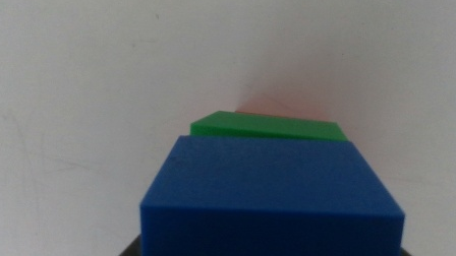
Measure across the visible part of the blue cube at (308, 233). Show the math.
Actual size ≈ 5.2 cm
Edges: (141, 233), (401, 233)
Apparent size = 401 − 141 = 260 px
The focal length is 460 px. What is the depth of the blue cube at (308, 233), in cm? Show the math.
Distance = focal length × actual size / apparent size = 460 × 5.2 / 260 = 9.2 cm
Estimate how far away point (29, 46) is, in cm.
24.7
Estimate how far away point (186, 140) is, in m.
0.146
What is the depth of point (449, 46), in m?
0.224
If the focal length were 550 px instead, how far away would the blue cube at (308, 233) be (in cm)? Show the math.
Distance = focal length × actual size / apparent size = 550 × 5.2 / 260 = 11.0 cm
